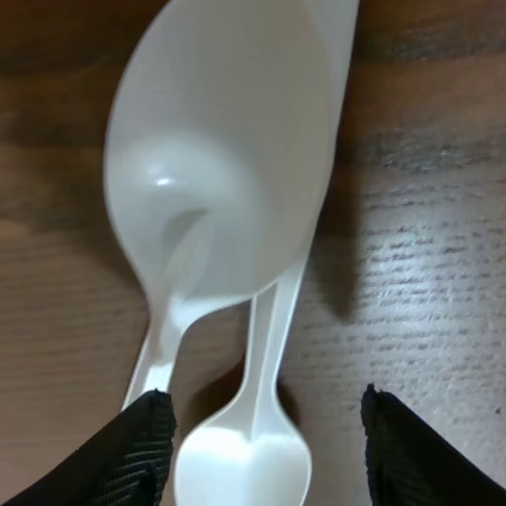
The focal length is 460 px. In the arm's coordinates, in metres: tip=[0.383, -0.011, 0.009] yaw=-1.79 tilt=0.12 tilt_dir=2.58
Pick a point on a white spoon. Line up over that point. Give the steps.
White spoon: at (245, 457)
Where the gripper would land: (259, 365)
Error right in the picture ≈ -0.003 m
Error up in the picture ≈ -0.031 m
Picture right, in the arm's axes = (cos(yaw), sin(yaw)) = (cos(-1.79), sin(-1.79)) = (-0.217, -0.976)
Picture up, in the arm's axes = (-sin(yaw), cos(yaw)) = (0.976, -0.217)
Move = error right × picture right + error up × picture up = -0.003 × (-0.217, -0.976) + (-0.031) × (0.976, -0.217) = (-0.030, 0.010) m
Goal = tip + move = (0.383, -0.011) + (-0.030, 0.010) = (0.353, -0.001) m
Distance to move = √((-0.030)² + 0.010²) = 0.032 m
Lined up before moving (within 0.02 m)? 0.032 ≥ 0.02, so no
